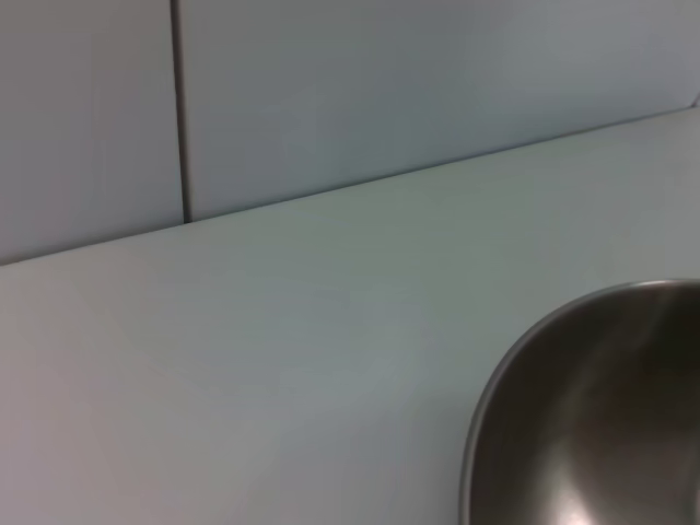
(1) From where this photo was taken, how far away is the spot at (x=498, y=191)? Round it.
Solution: About 0.42 m.
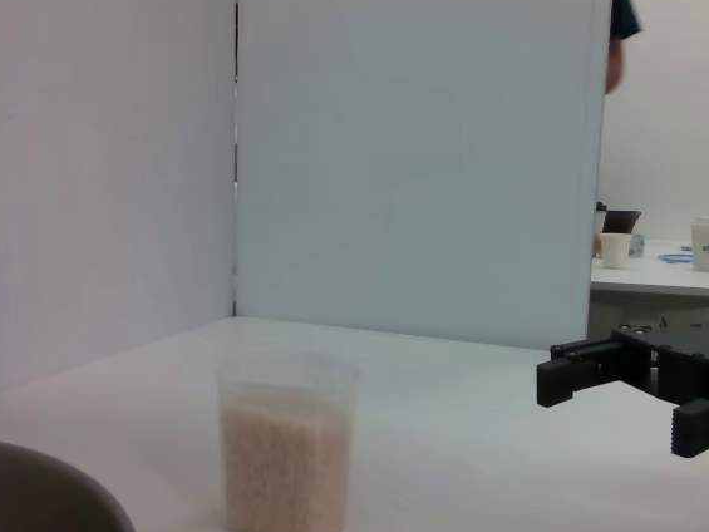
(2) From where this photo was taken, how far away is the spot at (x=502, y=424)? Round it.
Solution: About 0.54 m.
